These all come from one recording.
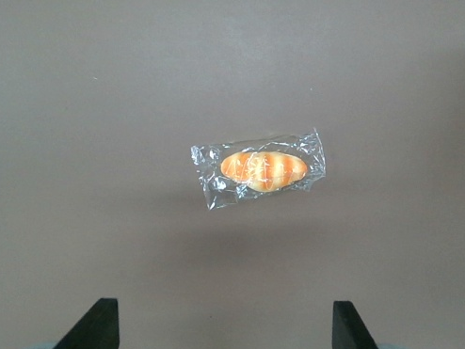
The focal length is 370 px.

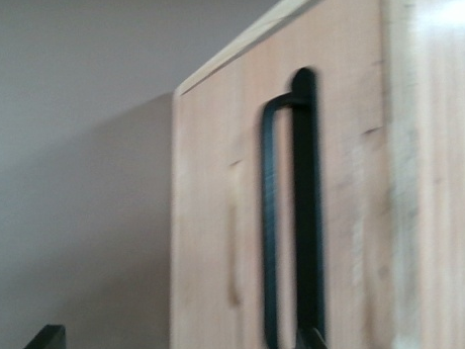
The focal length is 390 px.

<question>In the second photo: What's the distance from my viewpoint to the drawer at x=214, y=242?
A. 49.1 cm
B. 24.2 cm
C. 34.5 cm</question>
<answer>C. 34.5 cm</answer>
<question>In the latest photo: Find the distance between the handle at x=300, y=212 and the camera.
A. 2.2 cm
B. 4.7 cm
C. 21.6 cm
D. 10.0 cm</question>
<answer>C. 21.6 cm</answer>
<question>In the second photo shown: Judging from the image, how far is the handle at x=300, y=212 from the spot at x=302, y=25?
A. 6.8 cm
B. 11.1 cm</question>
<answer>B. 11.1 cm</answer>
